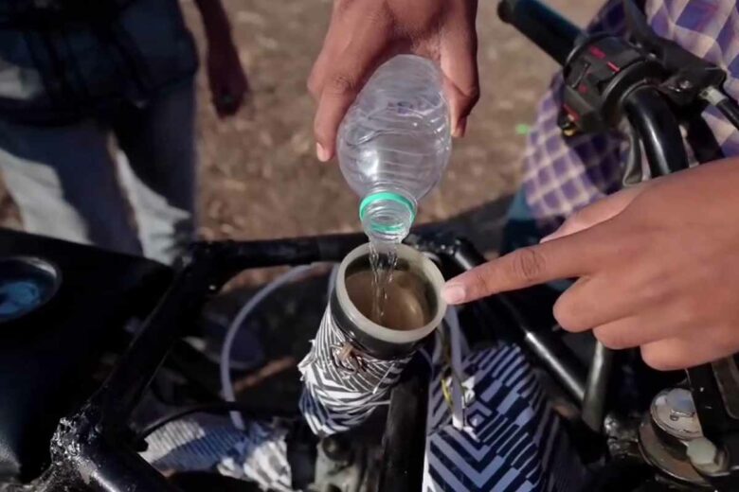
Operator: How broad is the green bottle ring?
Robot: 3.4 cm
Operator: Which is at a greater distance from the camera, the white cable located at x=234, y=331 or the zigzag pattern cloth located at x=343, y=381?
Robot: the white cable
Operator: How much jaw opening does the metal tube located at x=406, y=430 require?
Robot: 2.5 cm
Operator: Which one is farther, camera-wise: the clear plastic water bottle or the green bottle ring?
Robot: the clear plastic water bottle
